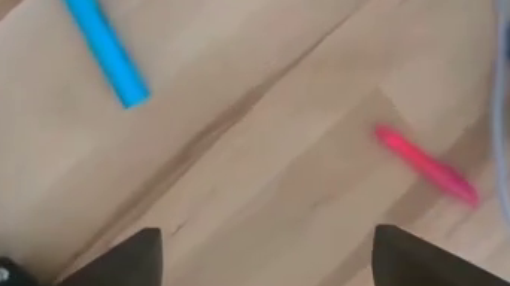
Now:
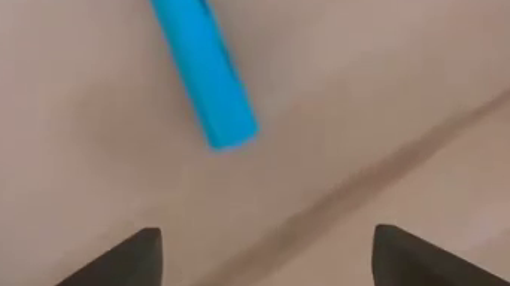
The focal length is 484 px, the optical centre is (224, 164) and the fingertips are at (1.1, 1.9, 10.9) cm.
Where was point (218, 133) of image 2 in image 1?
[126, 99]
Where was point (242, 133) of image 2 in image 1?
[139, 96]
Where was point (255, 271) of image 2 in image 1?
[168, 181]
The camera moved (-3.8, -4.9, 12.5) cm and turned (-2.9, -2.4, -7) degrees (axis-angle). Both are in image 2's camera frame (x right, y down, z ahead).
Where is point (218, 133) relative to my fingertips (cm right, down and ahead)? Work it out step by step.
In image 1: (126, 99)
Lens distortion: small
With the camera's turn undone = (126, 99) rotated by (2.9, 2.4, 7) degrees = (156, 64)
Shift in y = 64 − 133 = -69 px
Pixels from centre = 64 − 164 = -100 px
Depth = (focal length × move down − pixels from centre × move ahead) / shift = (484 × (-4.9) − (-100) × 12.5) / (-69) = (-2371.6 − (-1250)) / (-69) = -1121.6 / (-69) = 16.3 cm
Right of the camera = (x − centre x) × depth / focal length = (218 − 224) × 16.3 / 484 = -0.2 cm
Down from the camera = (y − centre y) × depth / focal length = (133 − 164) × 16.3 / 484 = -1.0 cm
Offset = (right, down, depth) − fingertips = (-0.2, -1.0, 16.3) − (1.1, 1.9, 10.9) = (-1.3, -2.9, 5.4) cm
Between the fingers? no
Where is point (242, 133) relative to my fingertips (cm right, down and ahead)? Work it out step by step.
In image 1: (139, 96)
Lens distortion: small
With the camera's turn undone = (139, 96) rotated by (2.9, 2.4, 7) degrees = (169, 63)
Shift in x = 169 − 242 = -73 px
Pixels from centre = 169 − 224 = -55 px
Depth = (focal length × move right − pixels from centre × move ahead) / shift = (484 × (-3.8) − (-55) × 12.5) / (-73) = (-1839.2 − (-687.5)) / (-73) = -1151.7 / (-73) = 15.8 cm
Right of the camera = (x − centre x) × depth / focal length = (242 − 224) × 15.8 / 484 = 0.6 cm
Down from the camera = (y − centre y) × depth / focal length = (133 − 164) × 15.8 / 484 = -1.0 cm
Offset = (right, down, depth) − fingertips = (0.6, -1.0, 15.8) − (1.1, 1.9, 10.9) = (-0.5, -2.9, 4.9) cm
Between the fingers? no
